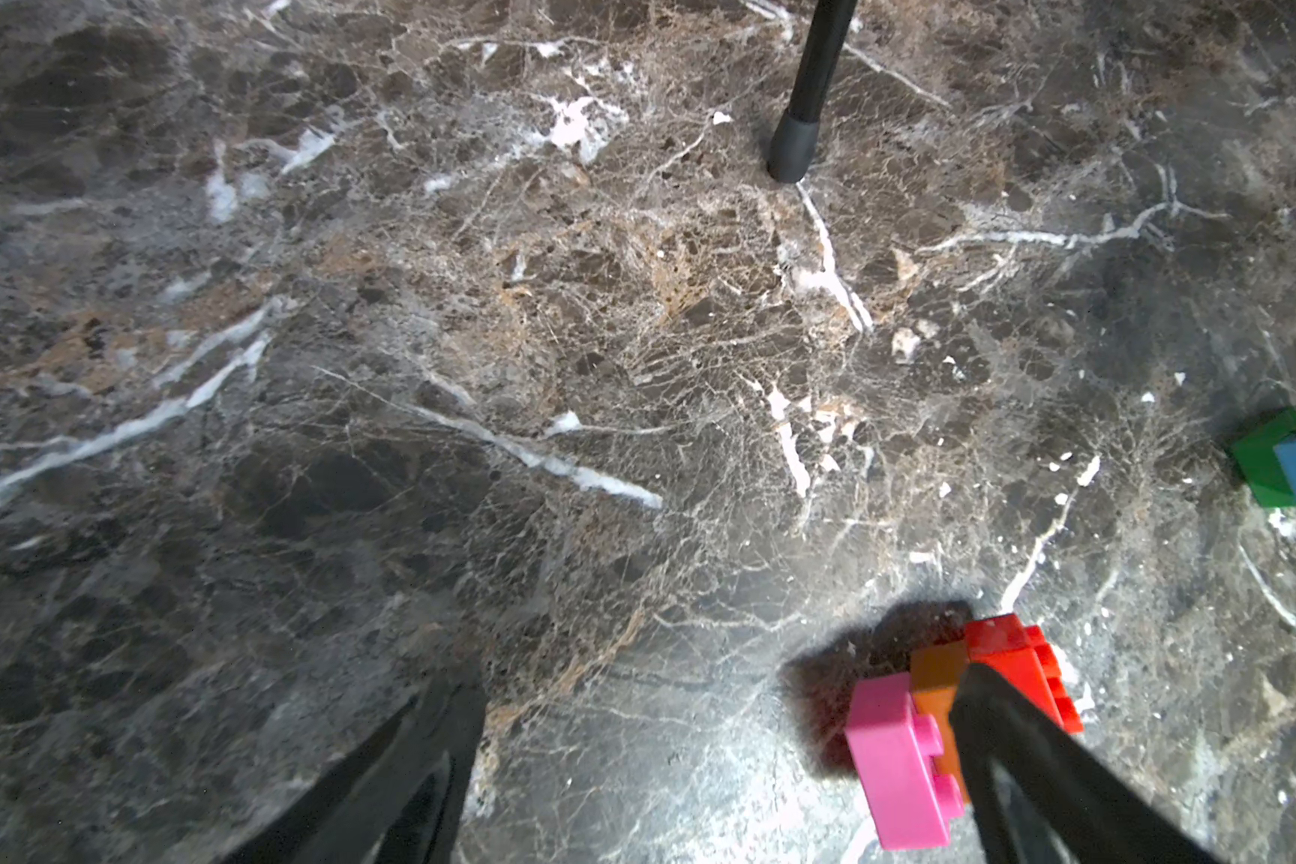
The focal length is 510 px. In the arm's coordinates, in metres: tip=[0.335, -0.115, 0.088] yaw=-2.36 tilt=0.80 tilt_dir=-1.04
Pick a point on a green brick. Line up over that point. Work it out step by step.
Green brick: pixel (1252, 453)
Spot straight below the gripper: (650, 636)
Offset right in the picture ~ 0.297 m
Offset up in the picture ~ 0.070 m
Picture right, in the arm's axes = (cos(yaw), sin(yaw)) = (cos(-2.36), sin(-2.36)) = (-0.710, -0.704)
Picture up, in the arm's axes = (-sin(yaw), cos(yaw)) = (0.704, -0.710)
Move = offset right * picture right + offset up * picture up = 0.297 * (-0.710, -0.704) + 0.070 * (0.704, -0.710) = (-0.162, -0.259) m
Target = tip + move = (0.335, -0.115) + (-0.162, -0.259) = (0.173, -0.374) m
Distance to move = sqrt((-0.162)**2 + (-0.259)**2) = 0.305 m
Lined up before moving (within 0.02 m)? 0.305 >= 0.02, so no
